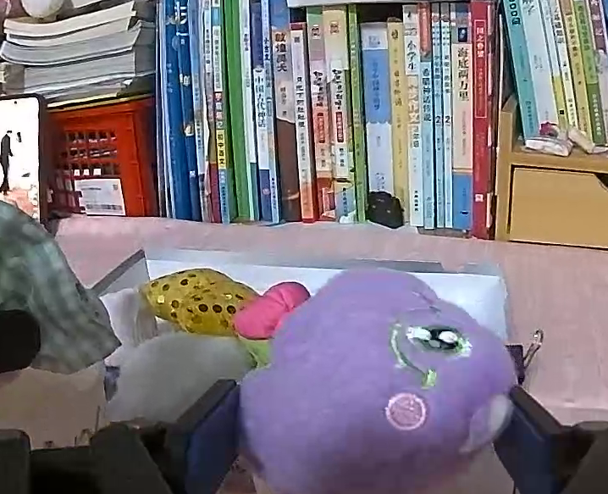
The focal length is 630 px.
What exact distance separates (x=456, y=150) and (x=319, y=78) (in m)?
0.155

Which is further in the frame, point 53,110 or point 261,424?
point 53,110

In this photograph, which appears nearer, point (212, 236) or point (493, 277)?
point (493, 277)

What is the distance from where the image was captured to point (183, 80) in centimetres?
63.7

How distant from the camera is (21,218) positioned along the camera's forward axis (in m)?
0.186

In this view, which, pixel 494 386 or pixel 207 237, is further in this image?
pixel 207 237

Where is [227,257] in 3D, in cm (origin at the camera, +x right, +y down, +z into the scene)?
(-6.2, 0.8, 50.6)

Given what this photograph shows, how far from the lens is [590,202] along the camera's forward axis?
0.527 meters

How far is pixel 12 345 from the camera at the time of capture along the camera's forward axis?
17.6 centimetres

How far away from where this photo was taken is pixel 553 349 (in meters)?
0.397

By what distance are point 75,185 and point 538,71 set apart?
20.41 inches

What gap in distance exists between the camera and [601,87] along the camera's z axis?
1.825 feet

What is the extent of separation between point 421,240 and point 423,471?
48.7 cm

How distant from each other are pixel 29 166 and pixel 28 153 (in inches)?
0.55

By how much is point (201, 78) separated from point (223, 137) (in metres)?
0.067

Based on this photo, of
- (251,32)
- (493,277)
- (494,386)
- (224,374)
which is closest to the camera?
(494,386)

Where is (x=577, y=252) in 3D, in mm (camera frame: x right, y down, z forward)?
(249, 6, 539)

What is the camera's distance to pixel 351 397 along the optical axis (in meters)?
0.120

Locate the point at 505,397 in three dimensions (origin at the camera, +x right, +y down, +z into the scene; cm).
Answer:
(4.0, 3.1, 12.0)

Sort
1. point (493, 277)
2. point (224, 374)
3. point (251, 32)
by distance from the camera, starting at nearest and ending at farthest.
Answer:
point (224, 374) < point (493, 277) < point (251, 32)

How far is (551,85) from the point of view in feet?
1.870

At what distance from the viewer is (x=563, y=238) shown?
547mm

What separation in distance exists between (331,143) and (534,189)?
0.214 meters
